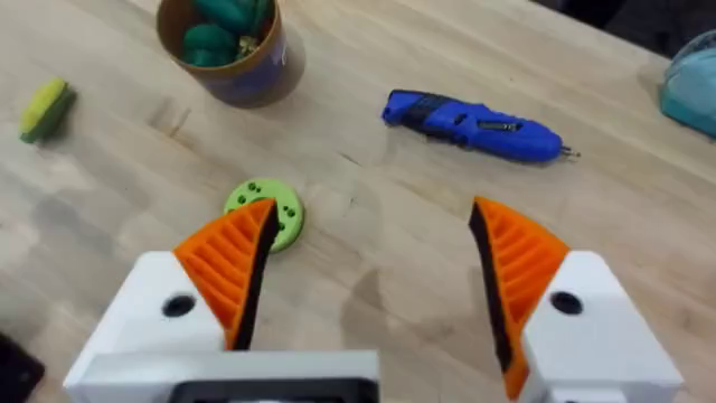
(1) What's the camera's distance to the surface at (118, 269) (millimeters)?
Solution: about 484 mm
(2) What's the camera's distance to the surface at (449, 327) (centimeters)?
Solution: about 45.0 cm
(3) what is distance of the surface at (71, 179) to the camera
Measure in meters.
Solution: about 0.518 m
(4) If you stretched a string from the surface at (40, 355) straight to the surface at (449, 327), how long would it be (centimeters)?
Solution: about 46.1 cm
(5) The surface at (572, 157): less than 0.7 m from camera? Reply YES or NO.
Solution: YES
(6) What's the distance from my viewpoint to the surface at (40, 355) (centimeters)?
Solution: about 46.2 cm
